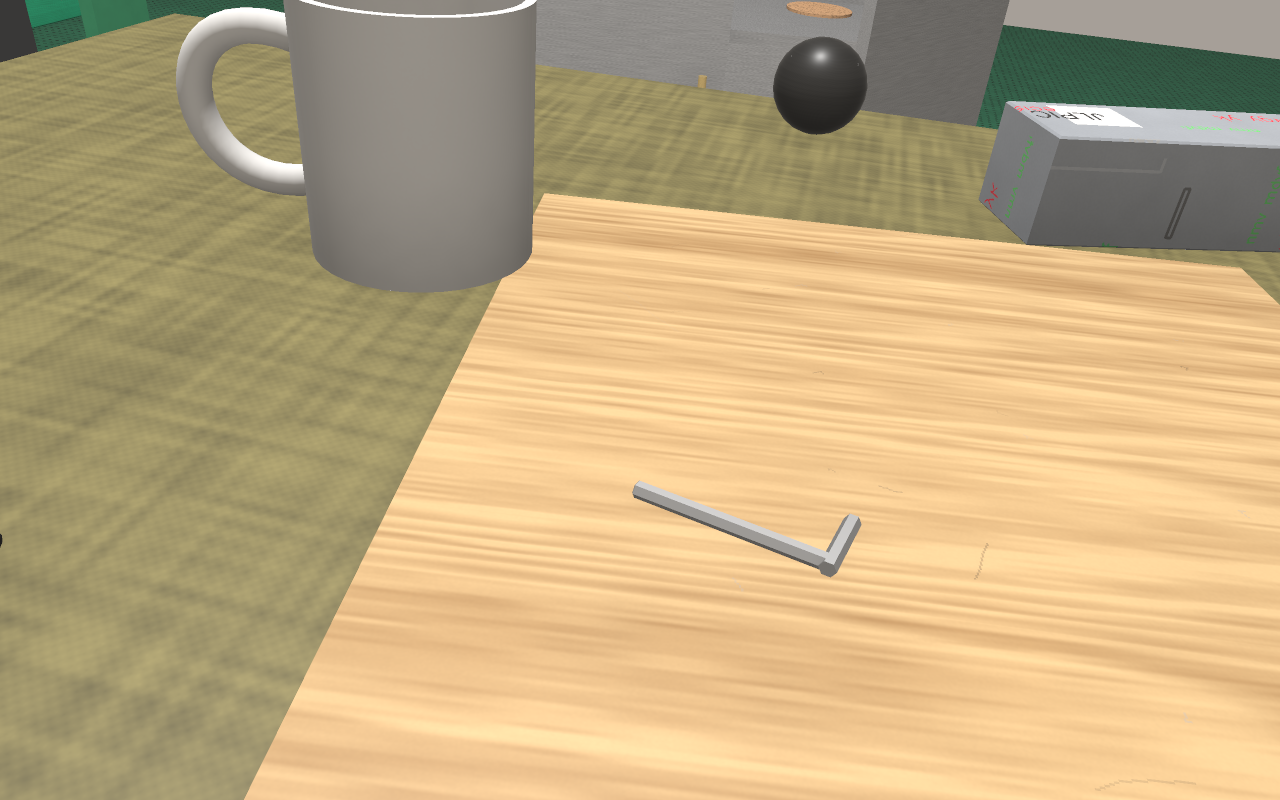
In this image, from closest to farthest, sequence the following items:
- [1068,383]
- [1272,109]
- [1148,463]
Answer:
[1148,463]
[1068,383]
[1272,109]

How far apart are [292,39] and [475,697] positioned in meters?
0.189

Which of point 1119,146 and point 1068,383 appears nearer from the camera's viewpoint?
point 1068,383

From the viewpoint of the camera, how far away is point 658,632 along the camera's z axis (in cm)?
17.7

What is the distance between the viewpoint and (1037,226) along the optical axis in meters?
0.347

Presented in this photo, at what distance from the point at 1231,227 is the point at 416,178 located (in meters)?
0.296

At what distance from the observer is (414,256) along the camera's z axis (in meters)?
0.277

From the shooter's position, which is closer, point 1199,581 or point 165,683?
point 165,683

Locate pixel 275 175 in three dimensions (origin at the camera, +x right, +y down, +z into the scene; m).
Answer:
(-0.112, -0.069, 0.295)

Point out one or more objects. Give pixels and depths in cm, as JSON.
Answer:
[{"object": "ball", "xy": [820, 85], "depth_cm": 42.1}]

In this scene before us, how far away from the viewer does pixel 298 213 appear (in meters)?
0.328

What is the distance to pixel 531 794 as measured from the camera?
147 millimetres

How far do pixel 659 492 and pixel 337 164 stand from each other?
0.137 meters

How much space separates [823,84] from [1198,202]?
157 millimetres

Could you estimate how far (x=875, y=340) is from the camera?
0.280 metres

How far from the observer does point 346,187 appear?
268mm

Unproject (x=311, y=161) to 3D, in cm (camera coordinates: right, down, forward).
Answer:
(-9.4, -6.8, 27.4)

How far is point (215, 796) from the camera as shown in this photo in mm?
144
